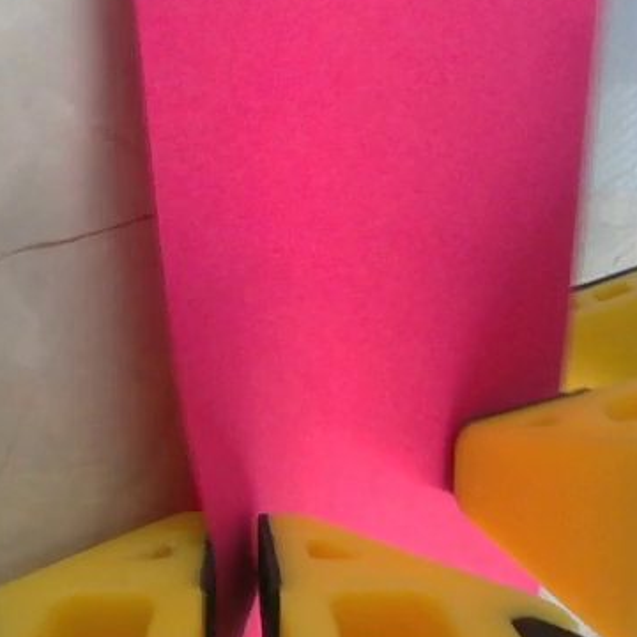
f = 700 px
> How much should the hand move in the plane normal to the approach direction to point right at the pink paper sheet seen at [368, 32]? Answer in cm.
1.7 centimeters right, 6.2 centimeters up
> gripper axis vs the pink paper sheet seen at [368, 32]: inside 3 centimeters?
no
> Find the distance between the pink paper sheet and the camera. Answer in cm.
around 9.1 centimeters
